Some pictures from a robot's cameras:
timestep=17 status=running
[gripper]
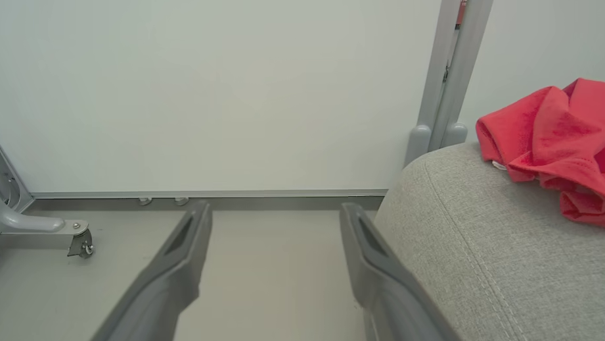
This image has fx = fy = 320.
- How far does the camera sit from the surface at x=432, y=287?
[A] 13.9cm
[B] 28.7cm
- [B]
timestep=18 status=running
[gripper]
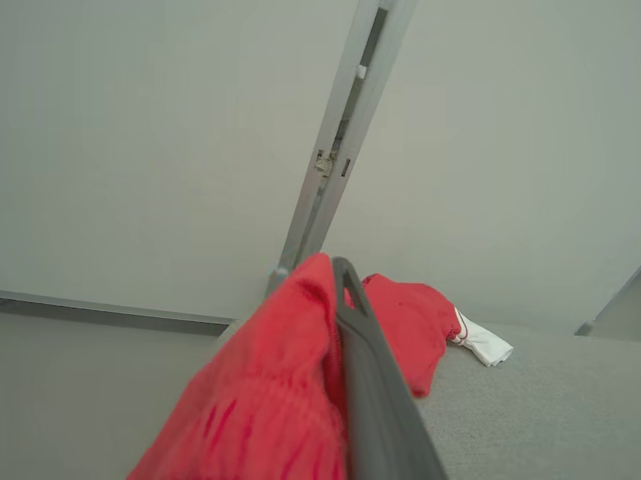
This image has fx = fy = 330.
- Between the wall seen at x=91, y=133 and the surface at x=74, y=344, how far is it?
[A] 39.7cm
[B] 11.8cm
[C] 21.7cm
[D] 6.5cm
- [A]
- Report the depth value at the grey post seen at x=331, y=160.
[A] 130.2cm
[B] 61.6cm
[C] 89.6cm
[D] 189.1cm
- [B]
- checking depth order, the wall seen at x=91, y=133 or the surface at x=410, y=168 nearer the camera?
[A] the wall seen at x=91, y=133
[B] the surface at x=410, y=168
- [A]
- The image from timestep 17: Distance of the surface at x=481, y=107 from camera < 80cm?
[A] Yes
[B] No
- [A]
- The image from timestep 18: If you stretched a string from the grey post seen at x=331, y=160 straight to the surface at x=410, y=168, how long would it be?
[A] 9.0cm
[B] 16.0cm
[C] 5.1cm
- [B]
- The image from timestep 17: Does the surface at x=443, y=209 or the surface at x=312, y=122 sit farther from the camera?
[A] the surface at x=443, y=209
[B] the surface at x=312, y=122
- [B]
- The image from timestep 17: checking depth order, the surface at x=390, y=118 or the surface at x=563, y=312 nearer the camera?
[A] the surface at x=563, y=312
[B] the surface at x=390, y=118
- [A]
